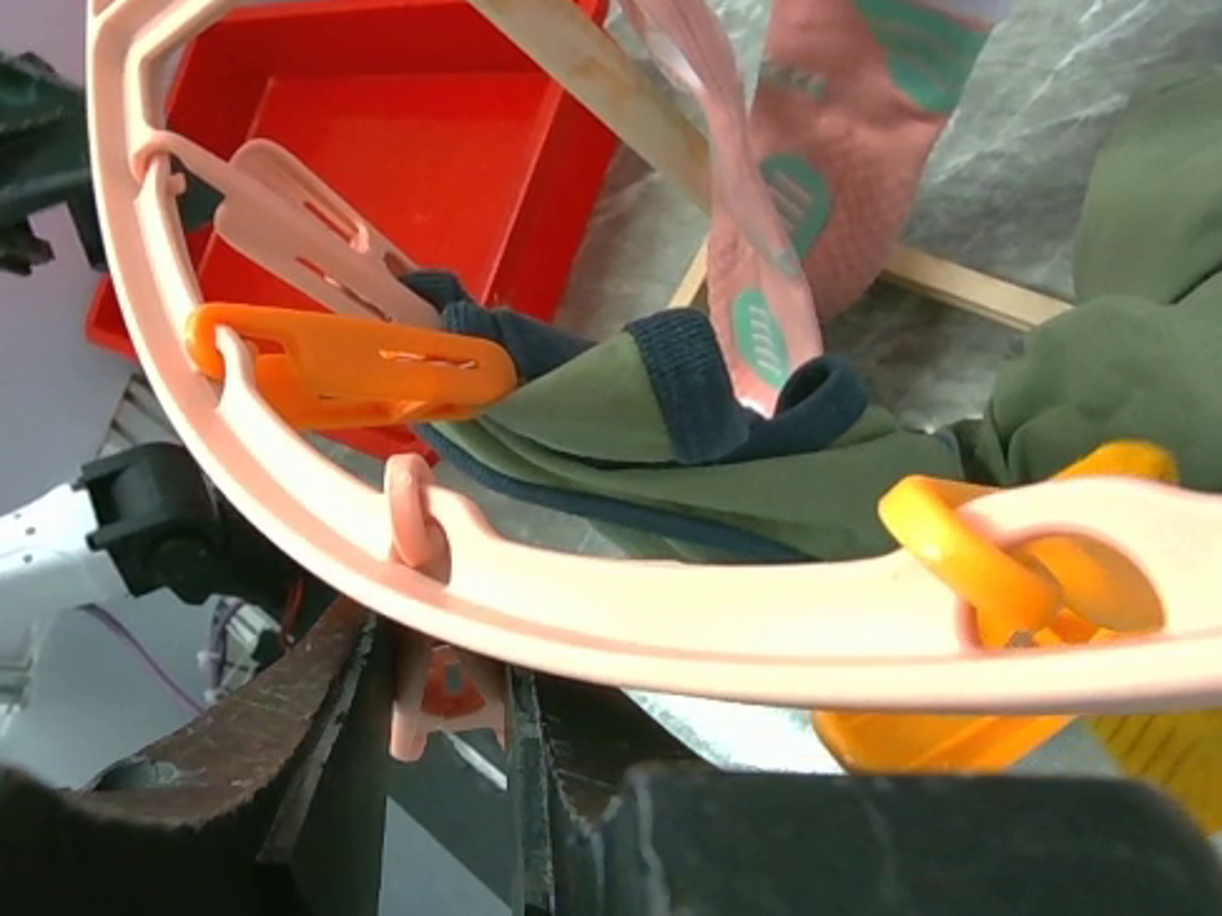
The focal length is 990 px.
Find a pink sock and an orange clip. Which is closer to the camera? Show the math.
Pink sock: pixel (887, 3), depth ~ 34.4 cm
Orange clip: pixel (329, 372), depth ~ 16.8 cm
Comparison: 16.8 < 34.4
Closer to the camera: orange clip
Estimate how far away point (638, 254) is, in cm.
57.3
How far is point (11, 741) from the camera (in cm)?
88.6
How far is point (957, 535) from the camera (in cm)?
8.1
